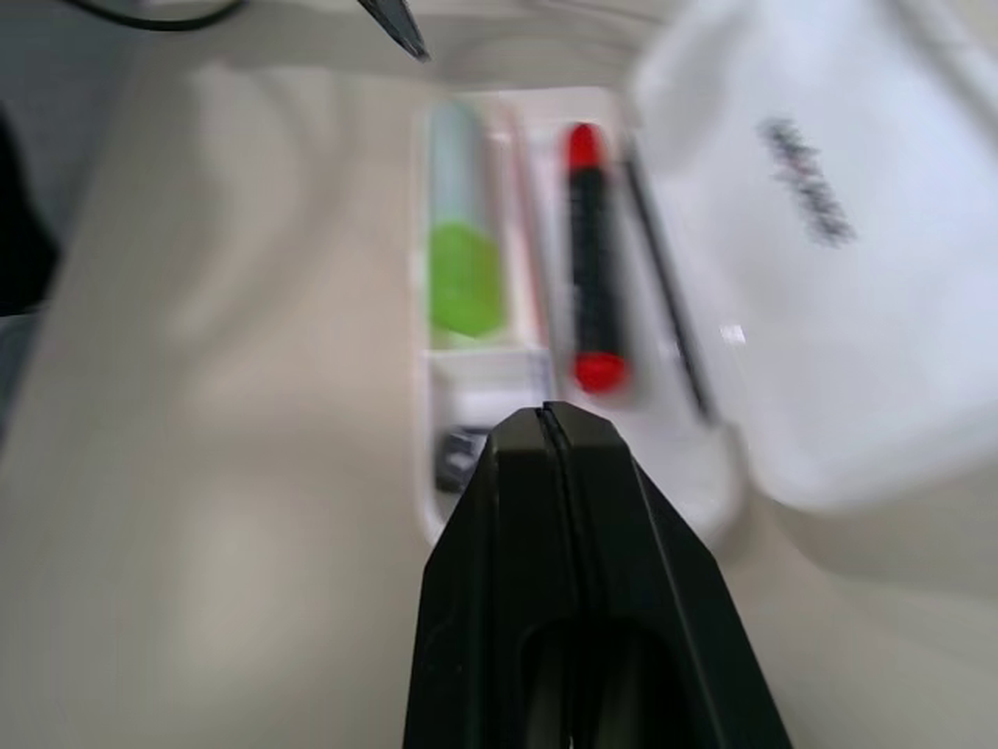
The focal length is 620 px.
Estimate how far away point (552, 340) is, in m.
0.197
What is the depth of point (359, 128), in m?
0.271
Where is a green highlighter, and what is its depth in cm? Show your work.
Location: (465, 264)
Endpoints: (430, 221), (491, 217)
Size in pixels = √((491 - 430)² + (221 - 217)²) = 61 px
Actual size ≈ 2.1 cm
Depth = focal length × actual size / size in pixels = 620 × 2.1 / 61 = 21.3 cm
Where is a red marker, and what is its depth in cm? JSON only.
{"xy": [601, 365], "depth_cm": 17.9}
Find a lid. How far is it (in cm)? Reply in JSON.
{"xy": [819, 136], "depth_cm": 16.1}
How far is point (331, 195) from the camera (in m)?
0.250
